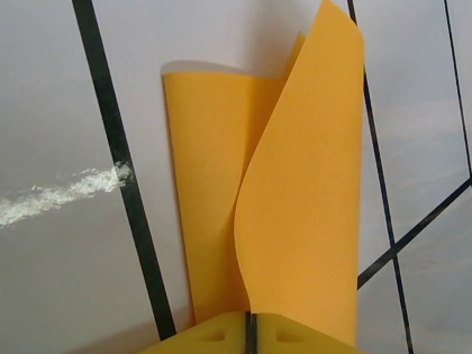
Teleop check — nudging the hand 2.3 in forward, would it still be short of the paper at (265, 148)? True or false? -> false
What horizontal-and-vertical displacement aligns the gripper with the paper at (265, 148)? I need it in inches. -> 0.1 in to the right / 1.3 in up
